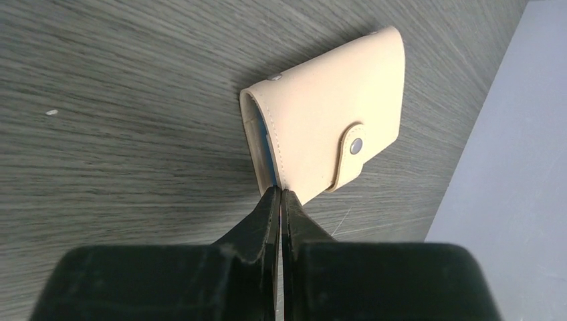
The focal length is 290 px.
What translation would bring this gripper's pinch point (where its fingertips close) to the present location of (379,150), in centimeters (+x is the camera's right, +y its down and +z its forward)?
(6.7, -2.5, 4.8)

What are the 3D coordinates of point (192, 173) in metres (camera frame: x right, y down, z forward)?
(-0.041, 0.005, 0.129)

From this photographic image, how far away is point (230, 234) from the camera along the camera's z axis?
0.09m

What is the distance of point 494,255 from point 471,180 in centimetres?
10.0

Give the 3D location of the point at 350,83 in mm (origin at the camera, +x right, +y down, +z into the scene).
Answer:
(36, -43, 157)

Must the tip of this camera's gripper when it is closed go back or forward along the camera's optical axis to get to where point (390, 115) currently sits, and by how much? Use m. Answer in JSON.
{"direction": "forward", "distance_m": 0.039}

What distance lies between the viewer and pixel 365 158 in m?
0.19

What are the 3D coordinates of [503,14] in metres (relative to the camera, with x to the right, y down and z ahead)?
(0.246, -0.166, 0.322)

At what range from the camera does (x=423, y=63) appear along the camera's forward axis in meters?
0.24

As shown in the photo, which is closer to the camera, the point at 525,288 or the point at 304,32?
the point at 304,32

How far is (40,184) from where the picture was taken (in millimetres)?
93

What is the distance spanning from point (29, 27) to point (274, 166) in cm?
10.2

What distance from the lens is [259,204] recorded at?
118 millimetres

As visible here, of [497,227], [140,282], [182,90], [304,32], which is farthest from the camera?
[497,227]

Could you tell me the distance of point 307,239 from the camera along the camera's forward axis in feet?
0.27

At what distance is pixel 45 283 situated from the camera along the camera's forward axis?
104mm

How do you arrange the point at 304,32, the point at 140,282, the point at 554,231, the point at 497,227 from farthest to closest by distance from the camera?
the point at 497,227
the point at 554,231
the point at 304,32
the point at 140,282

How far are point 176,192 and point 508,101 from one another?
0.44 m

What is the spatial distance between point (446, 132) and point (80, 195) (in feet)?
1.13

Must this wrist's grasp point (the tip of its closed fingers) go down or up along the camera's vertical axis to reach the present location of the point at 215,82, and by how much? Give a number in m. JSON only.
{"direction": "up", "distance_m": 0.050}

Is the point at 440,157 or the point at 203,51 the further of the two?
the point at 440,157

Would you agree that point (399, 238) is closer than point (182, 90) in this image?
No

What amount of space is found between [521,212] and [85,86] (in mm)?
459

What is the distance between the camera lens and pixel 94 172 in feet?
0.34

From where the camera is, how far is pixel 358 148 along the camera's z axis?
0.18 m

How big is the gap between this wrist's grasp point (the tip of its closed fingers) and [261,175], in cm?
1.3

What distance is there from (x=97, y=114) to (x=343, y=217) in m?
0.19
